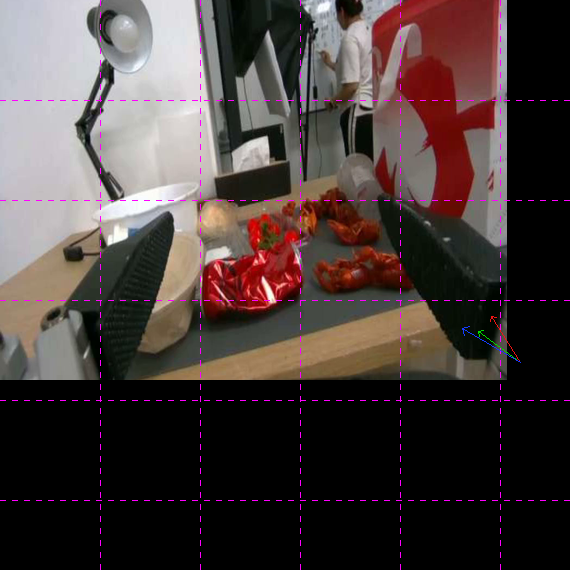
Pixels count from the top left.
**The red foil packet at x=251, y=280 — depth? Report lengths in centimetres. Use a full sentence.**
The camera depth at the red foil packet at x=251, y=280 is 34.0 cm.

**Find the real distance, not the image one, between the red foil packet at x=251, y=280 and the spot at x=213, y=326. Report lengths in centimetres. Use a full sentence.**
The direct distance between the red foil packet at x=251, y=280 and the spot at x=213, y=326 works out to 6.2 cm.

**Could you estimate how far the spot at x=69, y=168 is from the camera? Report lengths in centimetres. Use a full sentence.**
The picture puts the spot at x=69, y=168 at a depth of 81.9 cm.

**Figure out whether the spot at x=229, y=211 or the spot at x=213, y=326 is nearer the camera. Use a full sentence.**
In this photo, of the spot at x=213, y=326 and the spot at x=229, y=211, the one closer to the camera is the spot at x=213, y=326.

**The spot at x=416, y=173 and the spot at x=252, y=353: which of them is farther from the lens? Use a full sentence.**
Comparing how far the spot at x=416, y=173 and the spot at x=252, y=353 are from the camera, the farther is the spot at x=416, y=173.

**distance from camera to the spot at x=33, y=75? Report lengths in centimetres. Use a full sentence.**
In this image, the depth of the spot at x=33, y=75 is roughly 77.1 cm.

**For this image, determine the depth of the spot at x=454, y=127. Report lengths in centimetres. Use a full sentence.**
The distance from the camera to the spot at x=454, y=127 is 37.8 cm.

